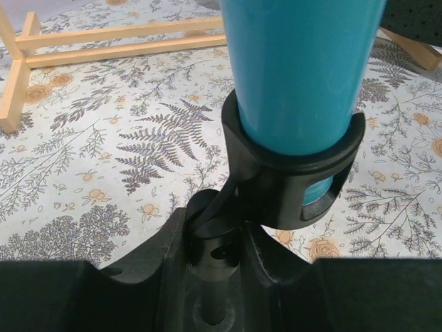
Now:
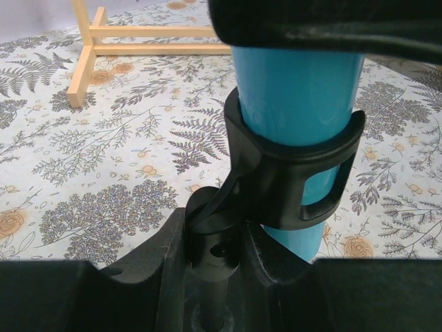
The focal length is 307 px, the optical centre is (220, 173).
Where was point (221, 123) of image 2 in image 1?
[172, 130]
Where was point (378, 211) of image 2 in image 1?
[342, 206]
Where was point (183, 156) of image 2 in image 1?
[133, 173]
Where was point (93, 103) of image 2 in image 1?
[30, 125]
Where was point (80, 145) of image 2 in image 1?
[17, 176]
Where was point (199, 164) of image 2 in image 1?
[150, 180]
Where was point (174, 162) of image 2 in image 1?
[123, 182]
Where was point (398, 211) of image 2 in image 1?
[362, 204]
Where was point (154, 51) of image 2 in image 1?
[95, 57]
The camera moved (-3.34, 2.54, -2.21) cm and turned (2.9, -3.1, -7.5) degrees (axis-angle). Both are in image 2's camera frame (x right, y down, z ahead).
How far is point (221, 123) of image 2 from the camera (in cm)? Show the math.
Same point in image 1: (172, 130)
Lens distortion: small
Without the rotation = (172, 130) rotated by (-2.9, 3.1, 7.5) degrees = (194, 141)
Shift in x = 194 - 221 = -27 px
Pixels from centre = 194 - 220 = -26 px
Depth = (focal length * move right - pixels from centre * move ahead) / shift = (307 * (-3.34) - (-26) * (-2.21)) / (-27) = (-1025.38 - 57.46) / (-27) = -1082.84 / (-27) = 40.1 cm
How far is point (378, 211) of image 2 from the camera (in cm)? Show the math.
Same point in image 1: (342, 206)
Lens distortion: small
Without the rotation = (342, 206) rotated by (-2.9, 3.1, 7.5) degrees = (356, 240)
Shift in y = 240 - 211 = 29 px
Pixels from centre = 240 - 173 = 67 px
Depth = (focal length * move down - pixels from centre * move ahead) / shift = (307 * 2.54 - 67 * (-2.21)) / 29 = (779.78 - (-148.07)) / 29 = 927.85 / 29 = 32.0 cm
